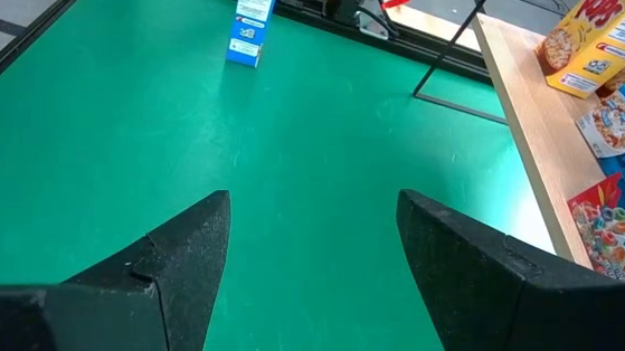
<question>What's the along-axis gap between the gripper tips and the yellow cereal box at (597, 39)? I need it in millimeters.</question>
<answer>261 mm</answer>
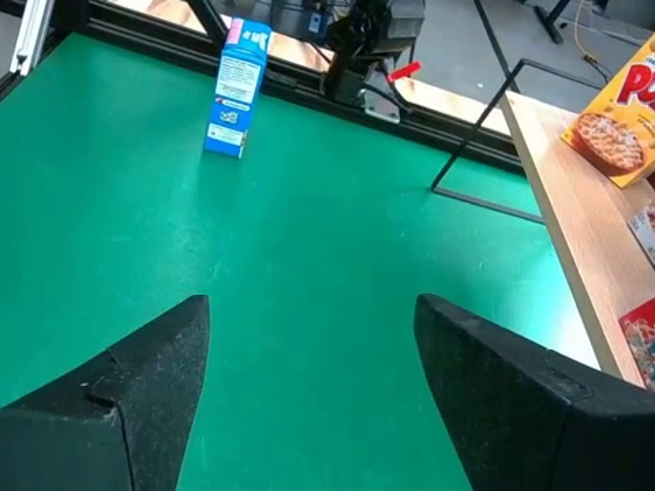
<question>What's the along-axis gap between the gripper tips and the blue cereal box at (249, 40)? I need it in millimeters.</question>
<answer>362 mm</answer>
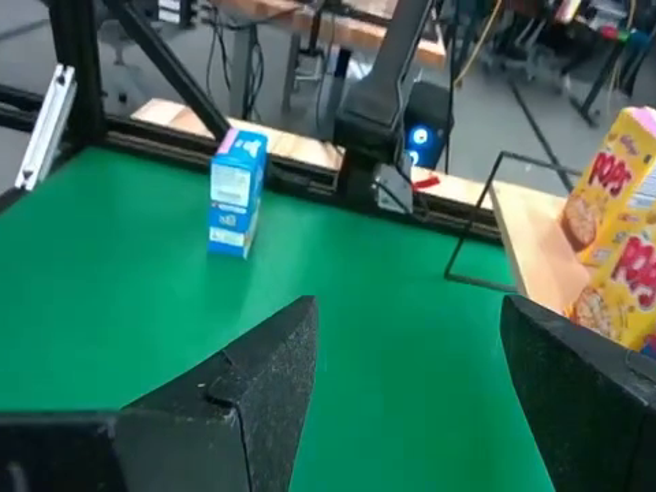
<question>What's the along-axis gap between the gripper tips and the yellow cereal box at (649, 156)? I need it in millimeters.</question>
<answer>244 mm</answer>
